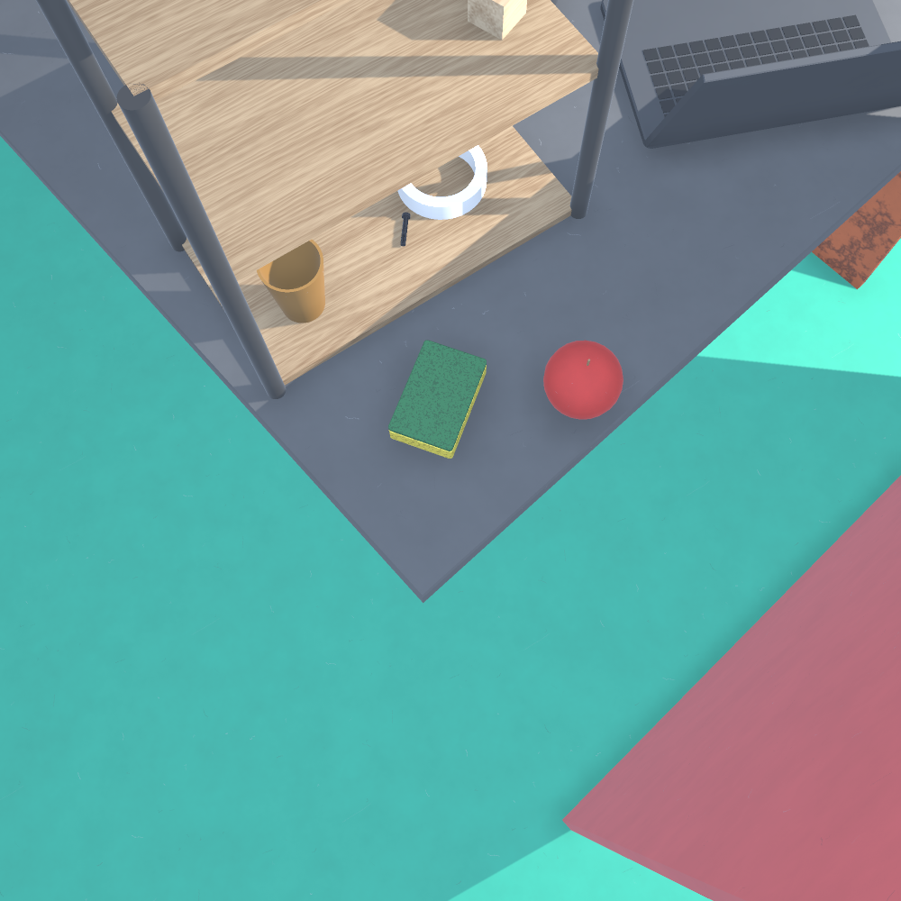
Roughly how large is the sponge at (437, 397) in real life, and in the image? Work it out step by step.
Actual span ≈ 10.9 cm
Opposite edges: (418, 447), (456, 349)
Apparent span = √((456 − 418)² + (447 − 349)²) = 105 px
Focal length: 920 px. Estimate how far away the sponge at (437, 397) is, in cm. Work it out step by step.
Distance = focal length × actual span / apparent span = 920 × 10.9 / 105 = 95.5 cm
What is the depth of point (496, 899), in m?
1.396
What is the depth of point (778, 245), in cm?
101.3
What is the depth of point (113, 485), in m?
1.625
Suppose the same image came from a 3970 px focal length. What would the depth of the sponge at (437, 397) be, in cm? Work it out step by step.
Distance = focal length × actual span / apparent span = 3970 × 10.9 / 105 = 412.1 cm
